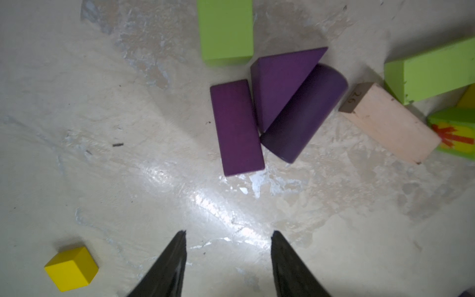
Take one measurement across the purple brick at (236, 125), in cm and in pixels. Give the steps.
Real size ~ 6.2 cm
Opposite edges: (228, 82), (245, 172)
Size in pixels = sqrt((245 - 228)**2 + (172 - 82)**2) = 92 px
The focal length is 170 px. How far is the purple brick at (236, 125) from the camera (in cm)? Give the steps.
Depth = focal length * real size / size in pixels = 170 * 6.2 / 92 = 11.5 cm
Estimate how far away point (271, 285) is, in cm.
18.1
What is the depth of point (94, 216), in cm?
15.3
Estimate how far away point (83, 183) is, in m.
0.144
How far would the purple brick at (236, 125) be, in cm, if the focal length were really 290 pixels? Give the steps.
Depth = focal length * real size / size in pixels = 290 * 6.2 / 92 = 19.5 cm
